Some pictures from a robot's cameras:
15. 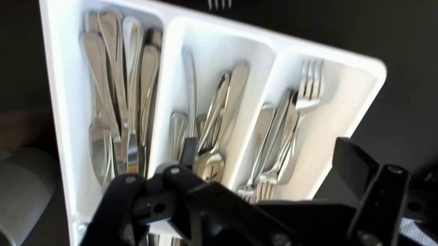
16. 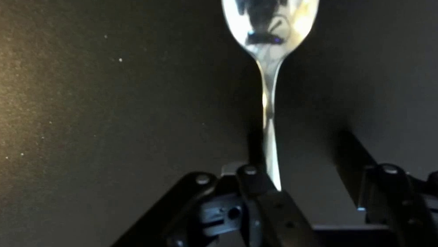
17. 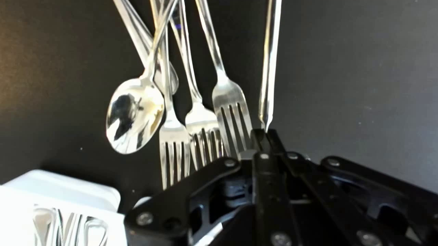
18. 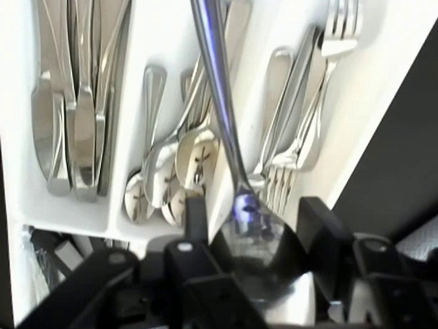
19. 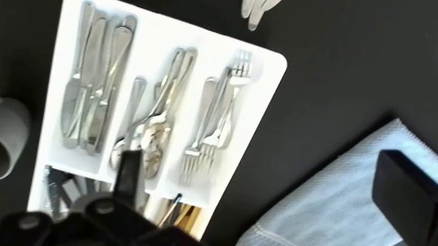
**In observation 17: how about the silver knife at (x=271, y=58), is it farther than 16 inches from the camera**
no

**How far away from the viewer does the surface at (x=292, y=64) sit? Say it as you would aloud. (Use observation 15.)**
ten inches

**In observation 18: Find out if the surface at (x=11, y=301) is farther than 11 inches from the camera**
yes

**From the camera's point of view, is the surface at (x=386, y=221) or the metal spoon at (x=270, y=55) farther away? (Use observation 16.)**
the metal spoon at (x=270, y=55)

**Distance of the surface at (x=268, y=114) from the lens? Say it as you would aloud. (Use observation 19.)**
twenty-five inches

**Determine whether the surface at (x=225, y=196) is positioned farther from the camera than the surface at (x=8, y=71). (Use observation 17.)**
no

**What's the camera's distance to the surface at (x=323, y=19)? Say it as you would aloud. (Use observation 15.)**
nine inches

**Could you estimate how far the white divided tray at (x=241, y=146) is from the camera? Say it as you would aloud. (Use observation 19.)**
twenty-five inches

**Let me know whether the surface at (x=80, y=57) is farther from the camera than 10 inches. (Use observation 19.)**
yes

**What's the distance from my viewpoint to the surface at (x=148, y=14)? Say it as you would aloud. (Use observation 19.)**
twenty inches

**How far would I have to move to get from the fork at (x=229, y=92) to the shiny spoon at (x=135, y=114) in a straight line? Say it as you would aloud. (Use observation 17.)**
three inches

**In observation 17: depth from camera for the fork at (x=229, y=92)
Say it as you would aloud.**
eight inches

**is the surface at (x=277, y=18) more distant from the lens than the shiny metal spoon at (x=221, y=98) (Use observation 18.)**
yes

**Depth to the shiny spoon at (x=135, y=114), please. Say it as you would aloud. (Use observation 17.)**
eight inches

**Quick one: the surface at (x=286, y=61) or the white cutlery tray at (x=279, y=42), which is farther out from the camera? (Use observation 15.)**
the surface at (x=286, y=61)

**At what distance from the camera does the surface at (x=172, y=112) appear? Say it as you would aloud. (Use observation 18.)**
fifteen inches

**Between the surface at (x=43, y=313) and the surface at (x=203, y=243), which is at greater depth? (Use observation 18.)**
the surface at (x=203, y=243)

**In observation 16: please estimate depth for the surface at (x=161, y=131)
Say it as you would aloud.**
seven inches

